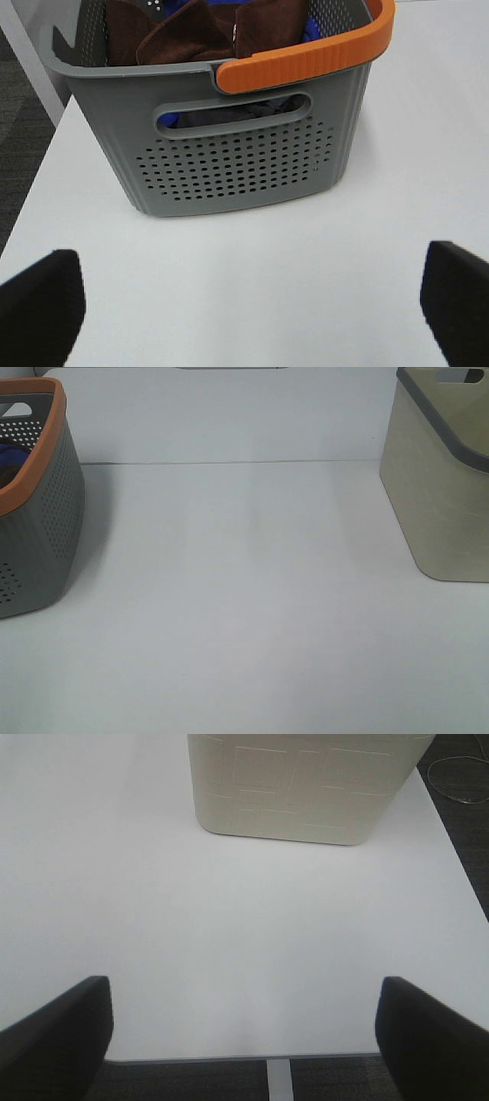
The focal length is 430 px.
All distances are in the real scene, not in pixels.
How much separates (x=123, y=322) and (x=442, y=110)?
1.374 ft

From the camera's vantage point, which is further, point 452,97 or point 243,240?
point 452,97

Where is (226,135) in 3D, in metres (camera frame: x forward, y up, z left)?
(0.342, 0.038, 0.014)

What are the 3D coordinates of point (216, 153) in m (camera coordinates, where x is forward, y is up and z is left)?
(0.358, 0.025, 0.024)

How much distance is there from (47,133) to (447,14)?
1.329m

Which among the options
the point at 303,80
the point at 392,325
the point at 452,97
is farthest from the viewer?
the point at 452,97

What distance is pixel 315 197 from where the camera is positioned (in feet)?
1.456

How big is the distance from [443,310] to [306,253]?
0.295 metres

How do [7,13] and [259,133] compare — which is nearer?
[259,133]

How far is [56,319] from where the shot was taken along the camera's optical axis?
107 millimetres

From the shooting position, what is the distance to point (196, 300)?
1.256 feet

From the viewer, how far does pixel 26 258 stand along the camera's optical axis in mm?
420

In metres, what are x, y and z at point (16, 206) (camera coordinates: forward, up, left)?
(1.329, -0.066, 0.687)

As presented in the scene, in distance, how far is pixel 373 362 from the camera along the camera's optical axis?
34.2 cm

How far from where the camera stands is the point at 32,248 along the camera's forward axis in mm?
427

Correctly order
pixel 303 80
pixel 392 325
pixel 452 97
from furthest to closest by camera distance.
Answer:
1. pixel 452 97
2. pixel 392 325
3. pixel 303 80

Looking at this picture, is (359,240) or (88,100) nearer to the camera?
(88,100)

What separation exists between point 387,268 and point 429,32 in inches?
15.62

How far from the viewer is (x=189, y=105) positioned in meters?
0.306

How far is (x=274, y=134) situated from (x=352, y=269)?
14.3 centimetres

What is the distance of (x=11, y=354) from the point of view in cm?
8.9

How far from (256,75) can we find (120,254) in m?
0.228

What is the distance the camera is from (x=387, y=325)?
36.0 cm
